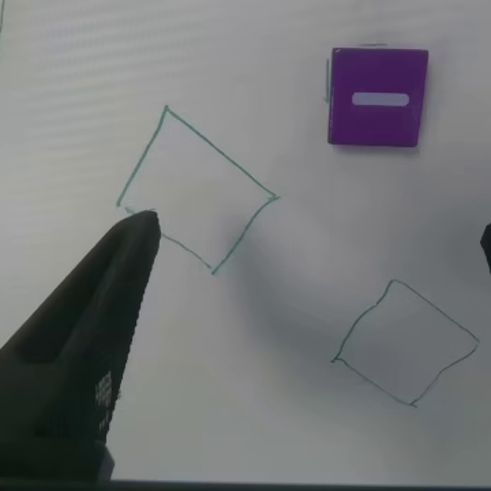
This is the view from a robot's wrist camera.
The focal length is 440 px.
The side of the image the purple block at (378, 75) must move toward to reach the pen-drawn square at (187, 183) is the left.
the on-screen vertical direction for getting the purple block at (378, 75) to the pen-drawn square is down
